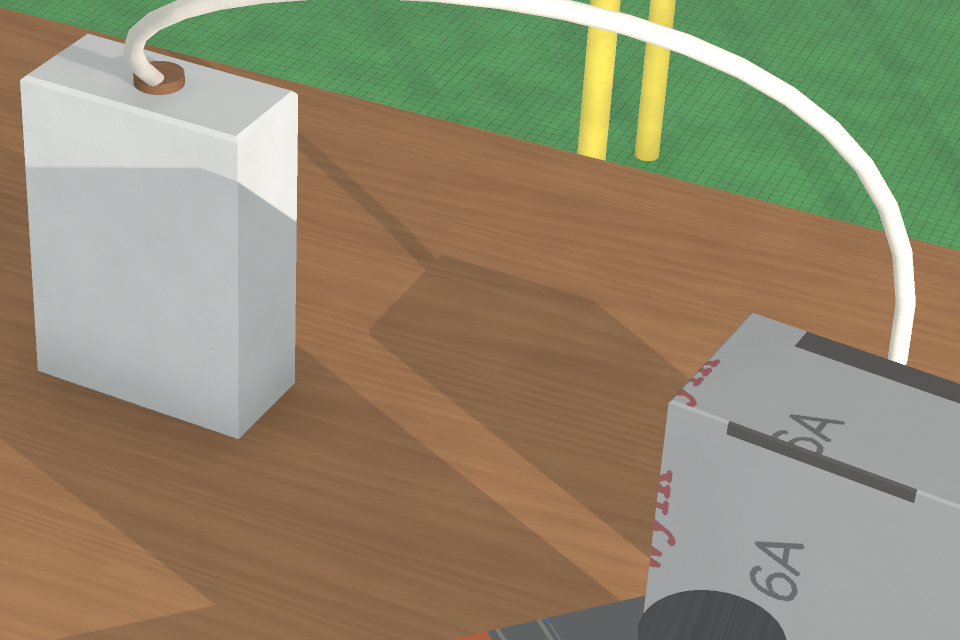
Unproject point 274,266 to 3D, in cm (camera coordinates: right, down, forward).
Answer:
(-8.9, -2.3, 101.4)

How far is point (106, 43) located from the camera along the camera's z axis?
1013mm

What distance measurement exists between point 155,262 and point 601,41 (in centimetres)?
124.8

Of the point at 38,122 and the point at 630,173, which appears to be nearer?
the point at 38,122

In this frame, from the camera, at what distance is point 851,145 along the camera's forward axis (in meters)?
0.86

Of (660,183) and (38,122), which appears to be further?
(660,183)

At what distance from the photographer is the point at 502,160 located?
1.26m

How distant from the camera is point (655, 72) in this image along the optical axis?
2629mm

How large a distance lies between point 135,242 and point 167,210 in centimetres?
2.7

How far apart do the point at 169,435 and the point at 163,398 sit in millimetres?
18

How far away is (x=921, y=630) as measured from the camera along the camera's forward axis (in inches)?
27.10

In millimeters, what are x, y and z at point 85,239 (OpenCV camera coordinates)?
(-172, -35, 1013)

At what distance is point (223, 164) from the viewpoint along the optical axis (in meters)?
0.96

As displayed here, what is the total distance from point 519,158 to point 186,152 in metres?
0.33

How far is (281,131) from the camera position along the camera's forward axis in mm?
983

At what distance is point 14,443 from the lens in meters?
1.02

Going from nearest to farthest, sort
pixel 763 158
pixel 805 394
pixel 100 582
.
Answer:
pixel 805 394 < pixel 100 582 < pixel 763 158

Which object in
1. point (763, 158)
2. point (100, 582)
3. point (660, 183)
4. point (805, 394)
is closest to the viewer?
point (805, 394)

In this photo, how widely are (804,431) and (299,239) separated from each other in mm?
531

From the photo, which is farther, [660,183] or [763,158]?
[763,158]

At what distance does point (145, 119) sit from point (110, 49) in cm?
6.0

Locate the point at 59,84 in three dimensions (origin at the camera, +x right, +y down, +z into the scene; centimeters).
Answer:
(-17.7, -9.9, 97.9)

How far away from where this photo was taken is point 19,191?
120.3 centimetres
